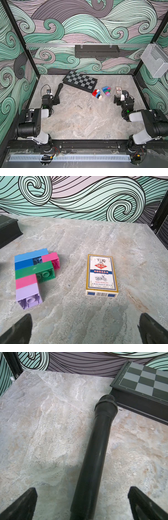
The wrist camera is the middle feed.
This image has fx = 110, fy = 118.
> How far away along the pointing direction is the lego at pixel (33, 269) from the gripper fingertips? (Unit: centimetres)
10.1 centimetres
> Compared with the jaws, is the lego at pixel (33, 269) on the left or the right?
left
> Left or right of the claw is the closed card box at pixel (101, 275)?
right
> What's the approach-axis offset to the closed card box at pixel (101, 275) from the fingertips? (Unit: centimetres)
10.8 centimetres
